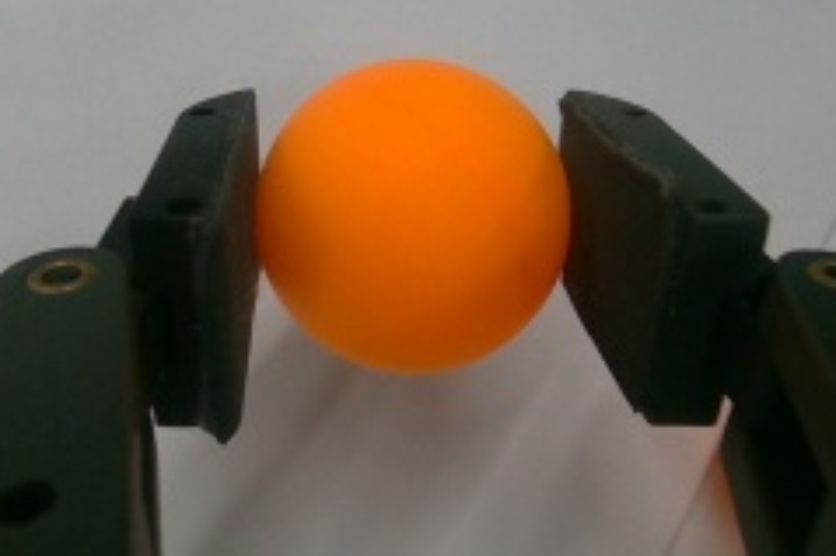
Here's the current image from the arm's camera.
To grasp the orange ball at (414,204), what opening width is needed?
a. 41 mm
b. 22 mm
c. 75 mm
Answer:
a. 41 mm
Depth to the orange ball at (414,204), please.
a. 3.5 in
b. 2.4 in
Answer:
a. 3.5 in
